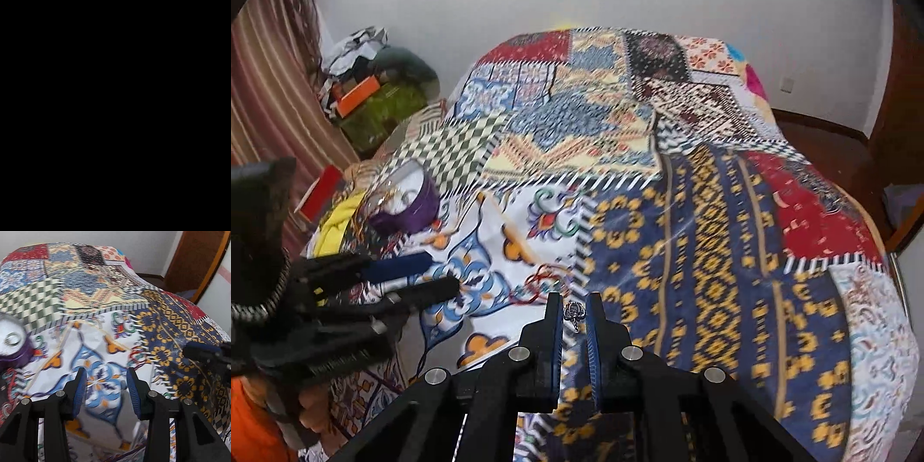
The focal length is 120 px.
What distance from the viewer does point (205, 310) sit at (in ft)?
3.027

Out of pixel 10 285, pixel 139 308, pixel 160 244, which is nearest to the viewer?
pixel 139 308

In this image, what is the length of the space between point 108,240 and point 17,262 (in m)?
1.213

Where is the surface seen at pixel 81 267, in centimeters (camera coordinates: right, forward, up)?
(-14.2, 41.9, 33.9)

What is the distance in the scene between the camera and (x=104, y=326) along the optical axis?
0.175 metres

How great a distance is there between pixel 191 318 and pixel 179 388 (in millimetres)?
156

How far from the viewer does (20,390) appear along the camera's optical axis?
107 millimetres

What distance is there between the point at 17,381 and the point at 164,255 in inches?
92.08

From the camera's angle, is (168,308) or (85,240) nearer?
(168,308)

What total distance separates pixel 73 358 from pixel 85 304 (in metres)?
0.095

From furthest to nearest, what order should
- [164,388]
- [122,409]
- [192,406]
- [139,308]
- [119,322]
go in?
1. [139,308]
2. [119,322]
3. [164,388]
4. [122,409]
5. [192,406]

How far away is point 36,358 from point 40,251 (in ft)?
1.866

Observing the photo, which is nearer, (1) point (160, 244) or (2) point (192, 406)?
(2) point (192, 406)

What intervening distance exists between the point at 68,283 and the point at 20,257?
424 mm

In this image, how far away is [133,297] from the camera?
0.780 feet

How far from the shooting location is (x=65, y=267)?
37.4cm

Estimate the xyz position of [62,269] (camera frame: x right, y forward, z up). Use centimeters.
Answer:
(-20.0, 36.3, 29.4)

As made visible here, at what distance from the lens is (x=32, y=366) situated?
133mm

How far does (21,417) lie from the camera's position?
46mm

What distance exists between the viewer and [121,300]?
0.217 m

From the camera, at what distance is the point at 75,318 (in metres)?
0.169

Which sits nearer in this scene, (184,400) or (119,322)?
(184,400)

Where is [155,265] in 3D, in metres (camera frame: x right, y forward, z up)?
(0.726, 1.659, 1.386)
